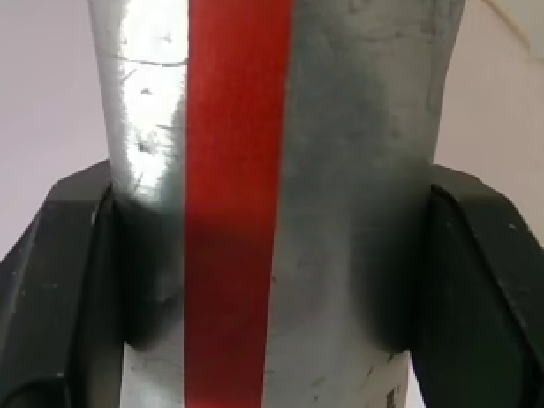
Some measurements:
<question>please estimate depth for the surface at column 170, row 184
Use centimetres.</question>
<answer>about 7.4 cm</answer>
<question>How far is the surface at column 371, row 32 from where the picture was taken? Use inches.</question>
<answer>about 2.6 in</answer>
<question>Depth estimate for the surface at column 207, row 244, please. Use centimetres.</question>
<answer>about 7.2 cm</answer>
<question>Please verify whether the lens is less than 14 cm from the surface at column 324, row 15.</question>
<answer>yes</answer>
